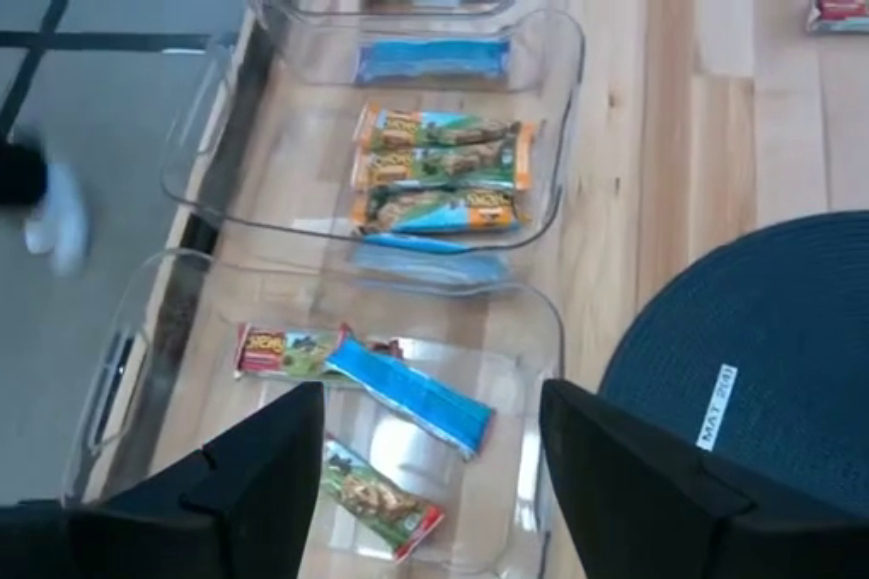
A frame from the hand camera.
gripper-frame up/down to the bar wrappers @ 437,167	up: 1.6 centimeters
end effector lateral offset to the bar wrappers @ 437,167	right: 2.7 centimeters
the bar wrappers @ 437,167 forward offset from the gripper tips along the approach axis	33.0 centimeters
